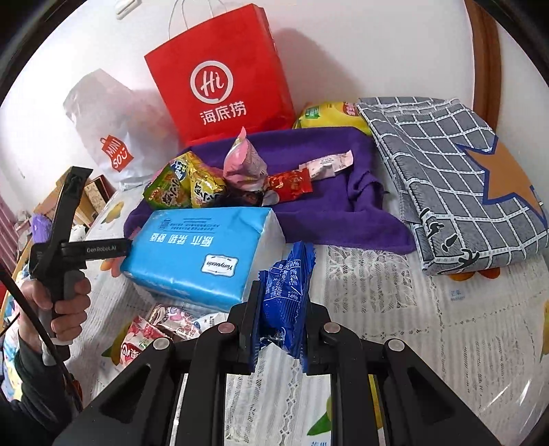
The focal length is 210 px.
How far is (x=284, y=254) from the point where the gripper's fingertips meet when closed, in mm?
82

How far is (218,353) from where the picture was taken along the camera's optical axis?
0.063m

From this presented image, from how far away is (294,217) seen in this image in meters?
0.192

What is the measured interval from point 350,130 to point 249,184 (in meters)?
0.193

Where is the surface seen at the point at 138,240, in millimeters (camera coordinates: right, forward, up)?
(-146, 187, -7)

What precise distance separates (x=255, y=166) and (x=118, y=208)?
394 mm

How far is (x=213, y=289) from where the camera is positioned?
13.6 cm

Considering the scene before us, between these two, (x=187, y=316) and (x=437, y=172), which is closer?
(x=187, y=316)

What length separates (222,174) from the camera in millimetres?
235

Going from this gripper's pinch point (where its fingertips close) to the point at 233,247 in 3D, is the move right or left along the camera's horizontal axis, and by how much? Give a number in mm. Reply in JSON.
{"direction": "left", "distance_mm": 34}

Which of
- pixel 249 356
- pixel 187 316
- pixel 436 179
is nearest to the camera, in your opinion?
pixel 249 356

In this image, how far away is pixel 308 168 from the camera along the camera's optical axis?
273 millimetres

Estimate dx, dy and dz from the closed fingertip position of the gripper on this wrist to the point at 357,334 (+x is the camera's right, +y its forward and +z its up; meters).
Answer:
(0.061, 0.015, -0.042)

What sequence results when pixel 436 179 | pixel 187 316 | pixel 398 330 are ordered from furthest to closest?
pixel 436 179 > pixel 187 316 > pixel 398 330

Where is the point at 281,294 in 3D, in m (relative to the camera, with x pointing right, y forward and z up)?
(0.001, 0.088, -0.026)

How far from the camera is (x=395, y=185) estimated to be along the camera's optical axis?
226 mm

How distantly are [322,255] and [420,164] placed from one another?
15.7 cm

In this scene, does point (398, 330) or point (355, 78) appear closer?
point (398, 330)

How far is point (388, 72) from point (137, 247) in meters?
0.523

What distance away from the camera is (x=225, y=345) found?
2.80 inches

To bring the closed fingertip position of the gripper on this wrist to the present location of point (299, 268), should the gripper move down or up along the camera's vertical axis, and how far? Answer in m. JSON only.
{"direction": "up", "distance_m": 0.021}

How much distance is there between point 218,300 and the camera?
5.36 inches

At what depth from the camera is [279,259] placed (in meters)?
0.198

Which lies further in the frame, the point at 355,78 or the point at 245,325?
the point at 355,78

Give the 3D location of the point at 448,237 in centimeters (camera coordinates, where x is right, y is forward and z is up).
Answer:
(14.1, 13.4, -0.4)

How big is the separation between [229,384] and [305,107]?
438 mm

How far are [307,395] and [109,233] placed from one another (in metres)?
0.441
